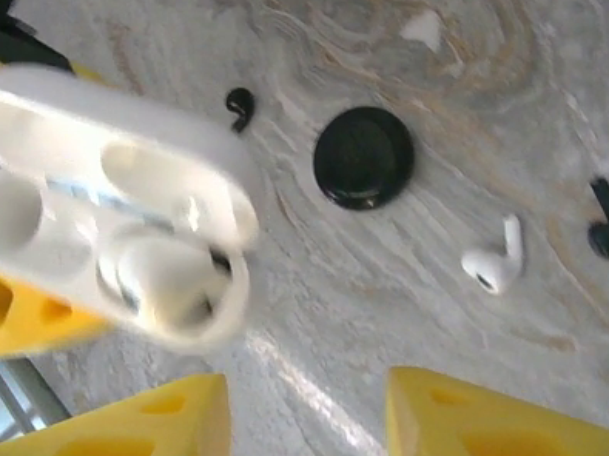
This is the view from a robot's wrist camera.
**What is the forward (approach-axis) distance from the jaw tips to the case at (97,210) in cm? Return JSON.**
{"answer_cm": 2.8}

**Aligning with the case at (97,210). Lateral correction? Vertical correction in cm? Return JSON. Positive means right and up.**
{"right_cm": -3.9, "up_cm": 1.8}

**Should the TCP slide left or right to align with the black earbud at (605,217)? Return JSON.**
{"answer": "right"}

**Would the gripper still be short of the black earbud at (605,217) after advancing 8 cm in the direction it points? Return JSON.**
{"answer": true}

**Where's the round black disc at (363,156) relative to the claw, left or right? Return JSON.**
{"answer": "right"}

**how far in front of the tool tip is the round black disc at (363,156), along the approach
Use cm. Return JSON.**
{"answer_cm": 18.0}

